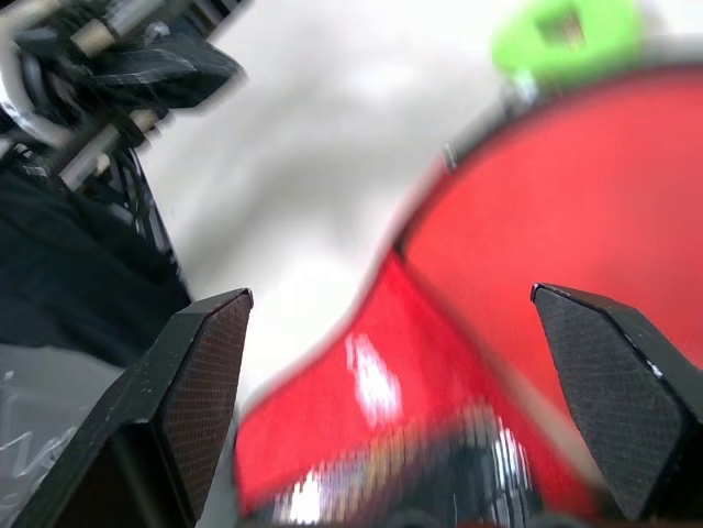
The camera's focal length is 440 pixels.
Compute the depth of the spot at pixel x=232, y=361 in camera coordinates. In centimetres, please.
The camera is 9.0 centimetres from the spot at pixel x=232, y=361.

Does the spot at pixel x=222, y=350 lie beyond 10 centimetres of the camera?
No.

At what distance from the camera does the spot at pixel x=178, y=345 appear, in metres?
Close to 0.071 metres.

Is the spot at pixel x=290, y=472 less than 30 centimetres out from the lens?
Yes.

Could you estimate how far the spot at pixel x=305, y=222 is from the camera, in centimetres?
The depth is 27.4 centimetres.

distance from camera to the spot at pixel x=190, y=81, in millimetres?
Looks like 168 millimetres.

